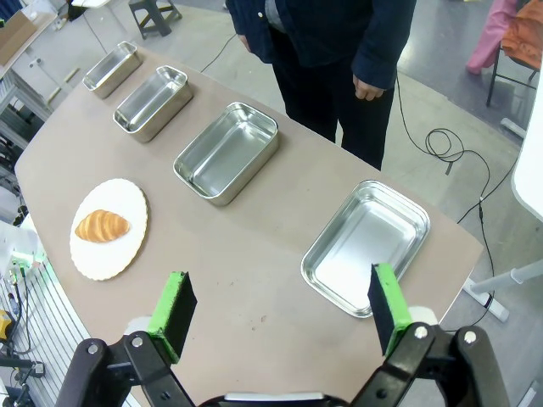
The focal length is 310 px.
the bread located at (102, 226) distance from lens (centimetres): 55.1
pixel (393, 230) distance from lens (centimetres): 45.4
pixel (436, 79) distance from lens (centimetres): 162.1
